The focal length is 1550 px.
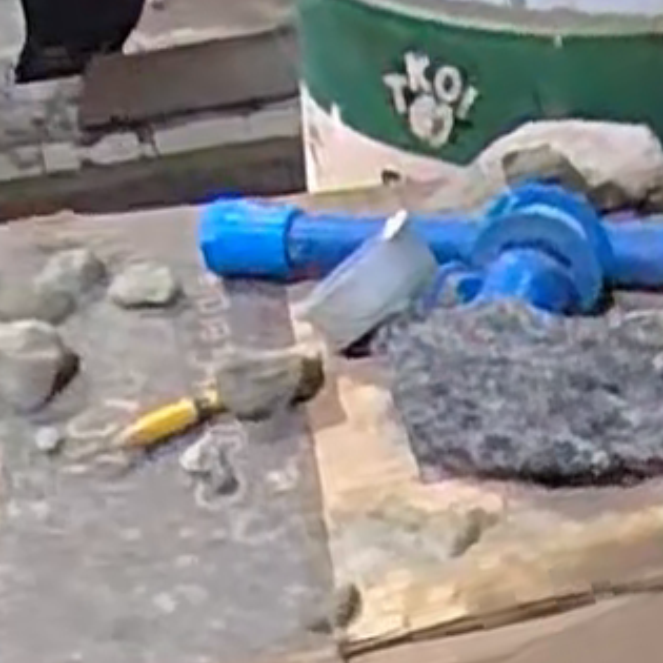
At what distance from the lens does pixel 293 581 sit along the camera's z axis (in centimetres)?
40.7

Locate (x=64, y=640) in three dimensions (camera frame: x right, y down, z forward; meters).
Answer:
(-0.068, 0.079, 0.411)

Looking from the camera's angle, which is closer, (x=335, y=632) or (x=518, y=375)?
(x=335, y=632)

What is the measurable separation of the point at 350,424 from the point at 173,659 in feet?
0.327

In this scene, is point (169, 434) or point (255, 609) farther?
point (169, 434)

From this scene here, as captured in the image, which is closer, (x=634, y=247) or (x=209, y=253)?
(x=634, y=247)

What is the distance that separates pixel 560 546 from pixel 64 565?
139 millimetres

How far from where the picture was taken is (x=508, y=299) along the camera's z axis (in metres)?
0.453

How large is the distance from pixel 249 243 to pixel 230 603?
175mm

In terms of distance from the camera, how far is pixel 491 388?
43.2 centimetres

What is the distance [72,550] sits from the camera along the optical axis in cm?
44.5

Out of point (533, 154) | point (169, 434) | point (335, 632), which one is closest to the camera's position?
point (335, 632)

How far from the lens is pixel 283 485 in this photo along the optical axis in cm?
44.7

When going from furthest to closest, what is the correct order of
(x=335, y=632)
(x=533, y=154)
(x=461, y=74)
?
(x=461, y=74) → (x=533, y=154) → (x=335, y=632)

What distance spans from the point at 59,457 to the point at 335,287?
100mm

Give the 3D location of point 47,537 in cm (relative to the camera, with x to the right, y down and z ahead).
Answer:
(-8.0, 5.8, 45.4)

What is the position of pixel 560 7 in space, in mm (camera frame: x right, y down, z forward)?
(99, -141, 660)

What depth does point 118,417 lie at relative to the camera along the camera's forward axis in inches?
19.12

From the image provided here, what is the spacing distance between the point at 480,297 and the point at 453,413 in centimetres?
4.4

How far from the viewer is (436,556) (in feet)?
1.321

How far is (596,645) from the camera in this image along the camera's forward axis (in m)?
0.392

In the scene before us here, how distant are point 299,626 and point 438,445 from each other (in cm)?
7.4

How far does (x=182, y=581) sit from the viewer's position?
42.2cm
